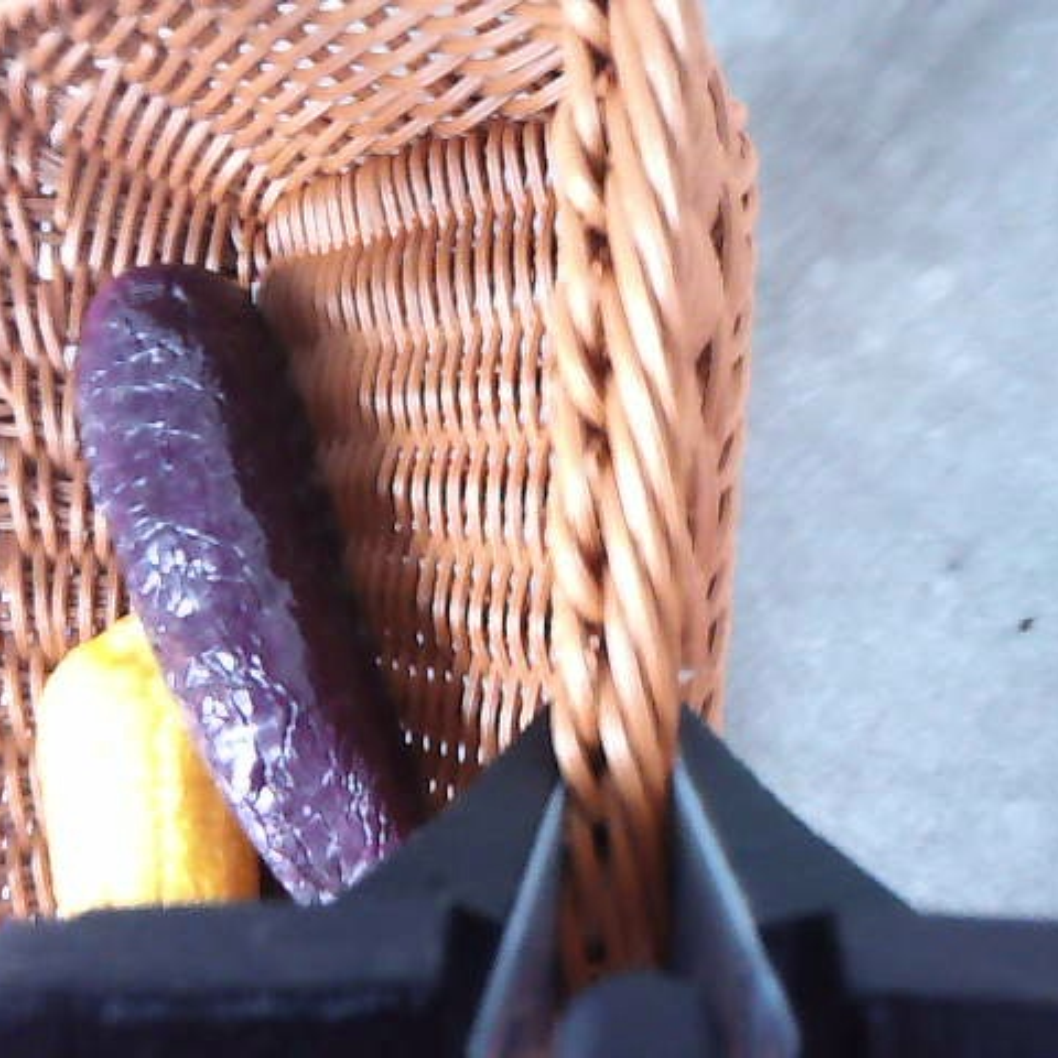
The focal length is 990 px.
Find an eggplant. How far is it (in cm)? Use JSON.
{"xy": [197, 435], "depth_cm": 20.1}
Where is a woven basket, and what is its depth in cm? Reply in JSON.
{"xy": [481, 203], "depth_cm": 21.1}
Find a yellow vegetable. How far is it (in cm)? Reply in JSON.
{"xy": [142, 832], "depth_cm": 20.2}
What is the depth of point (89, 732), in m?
0.21
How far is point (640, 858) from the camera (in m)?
0.11
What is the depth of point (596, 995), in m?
0.08
